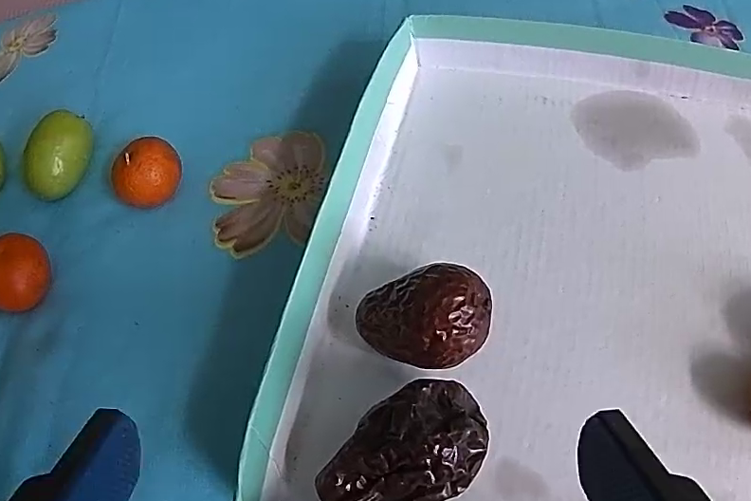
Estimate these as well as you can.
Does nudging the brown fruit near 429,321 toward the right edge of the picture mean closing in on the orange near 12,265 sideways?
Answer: No.
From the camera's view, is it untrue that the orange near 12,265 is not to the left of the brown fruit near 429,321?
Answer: Yes.
